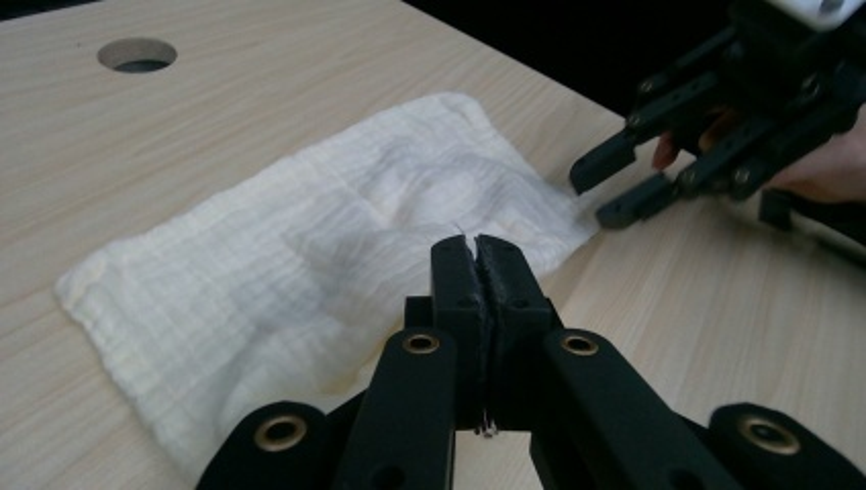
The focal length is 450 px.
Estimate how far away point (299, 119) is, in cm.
30.8
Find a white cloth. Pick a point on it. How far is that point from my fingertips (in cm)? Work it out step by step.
Where the fingertips would meet: pixel (470, 274), depth ≈ 11.4 cm
White cloth: pixel (235, 307), depth ≈ 21.1 cm
Forward = object depth - fingertip depth = 21.1 - 11.4 = 9.7 cm
Right of the fingertips ≈ -10.4 cm
Down from the fingertips ≈ 2.2 cm
Total distance = sqrt(forward^2 + right^2 + down^2) = sqrt(9.7^2 + (-10.4)^2 + 2.2^2) = 14.4 cm
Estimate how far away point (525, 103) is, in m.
0.38
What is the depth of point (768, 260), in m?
0.30
